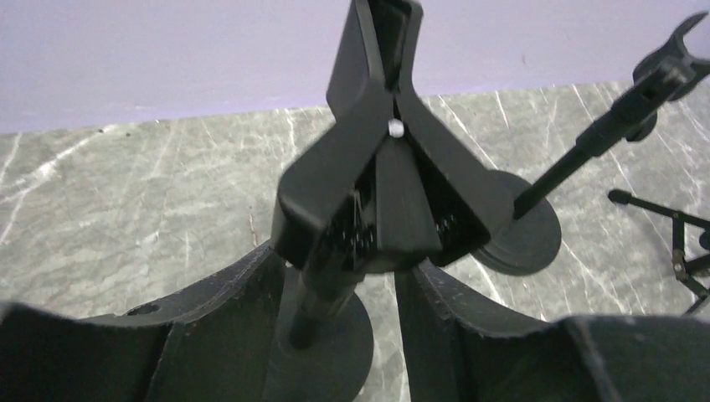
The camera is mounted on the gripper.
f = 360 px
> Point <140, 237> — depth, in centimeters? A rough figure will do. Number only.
28
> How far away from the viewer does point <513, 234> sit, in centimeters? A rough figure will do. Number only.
34
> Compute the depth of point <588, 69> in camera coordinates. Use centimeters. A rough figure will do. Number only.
52
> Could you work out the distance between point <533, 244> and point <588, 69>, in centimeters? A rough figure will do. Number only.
35
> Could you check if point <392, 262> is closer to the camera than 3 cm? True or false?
false
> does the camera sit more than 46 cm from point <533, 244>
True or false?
false
